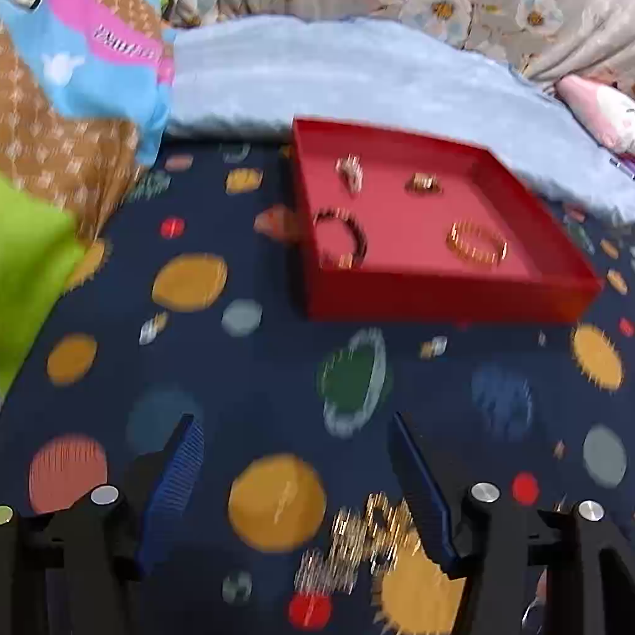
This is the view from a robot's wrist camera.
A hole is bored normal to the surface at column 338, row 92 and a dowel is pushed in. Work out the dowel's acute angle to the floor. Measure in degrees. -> approximately 86°
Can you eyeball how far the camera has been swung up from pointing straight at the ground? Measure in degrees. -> approximately 42°
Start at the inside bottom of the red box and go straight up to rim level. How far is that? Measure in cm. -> approximately 4.8 centimetres
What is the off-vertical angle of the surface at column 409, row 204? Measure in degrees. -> approximately 89°
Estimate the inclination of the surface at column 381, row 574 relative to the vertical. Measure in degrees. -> approximately 90°
